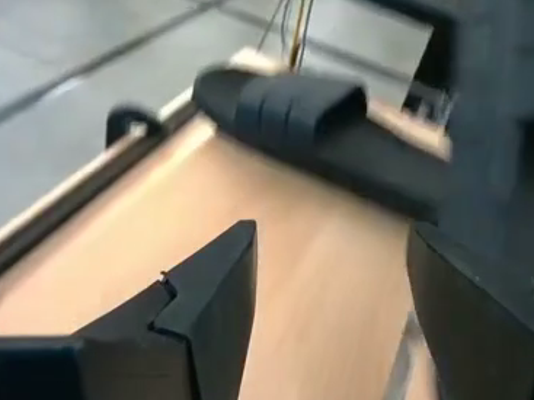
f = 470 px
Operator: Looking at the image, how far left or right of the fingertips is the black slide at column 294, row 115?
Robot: 0.9 cm left
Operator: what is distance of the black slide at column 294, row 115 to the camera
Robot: 36.3 cm
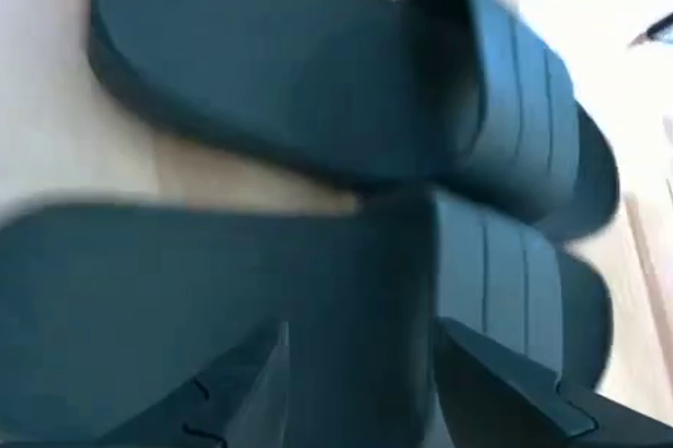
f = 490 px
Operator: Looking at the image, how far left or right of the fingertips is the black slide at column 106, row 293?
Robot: 7.2 cm left
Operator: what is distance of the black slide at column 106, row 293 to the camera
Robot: 13.7 cm
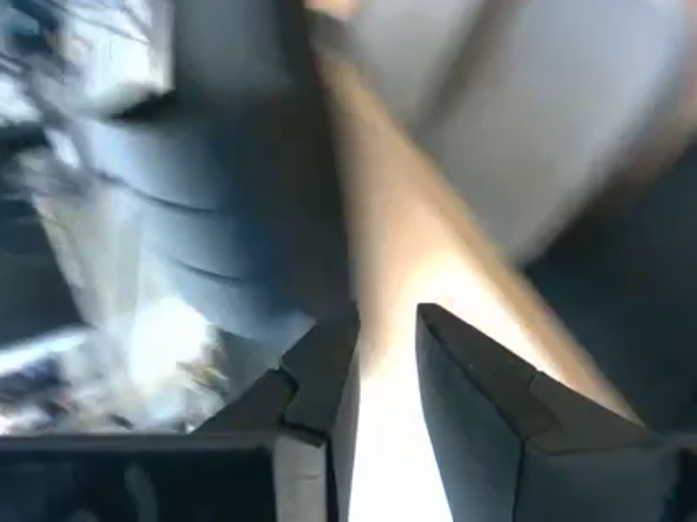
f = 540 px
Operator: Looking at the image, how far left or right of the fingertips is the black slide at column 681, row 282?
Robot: 13.5 cm right
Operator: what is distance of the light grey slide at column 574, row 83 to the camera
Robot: 24.7 cm
